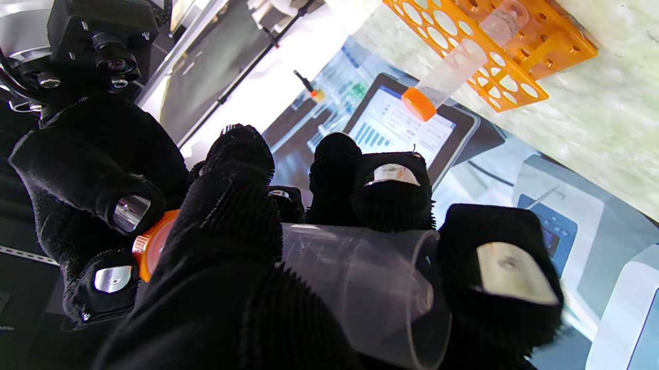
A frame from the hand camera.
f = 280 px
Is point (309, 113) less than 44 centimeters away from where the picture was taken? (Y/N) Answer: N
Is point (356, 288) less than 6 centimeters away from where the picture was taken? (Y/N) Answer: N
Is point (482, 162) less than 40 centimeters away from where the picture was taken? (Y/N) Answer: N
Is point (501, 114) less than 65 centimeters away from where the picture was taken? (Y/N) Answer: Y
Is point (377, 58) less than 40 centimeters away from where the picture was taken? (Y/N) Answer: N
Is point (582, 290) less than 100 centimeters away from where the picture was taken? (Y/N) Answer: Y
